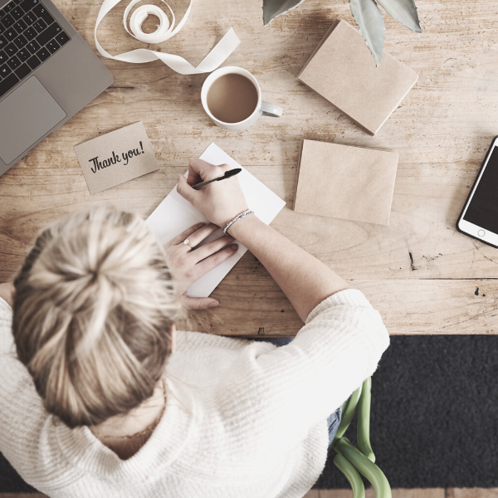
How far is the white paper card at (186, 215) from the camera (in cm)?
79.9
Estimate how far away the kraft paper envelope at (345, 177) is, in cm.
78.0
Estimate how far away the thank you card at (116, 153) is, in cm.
80.8
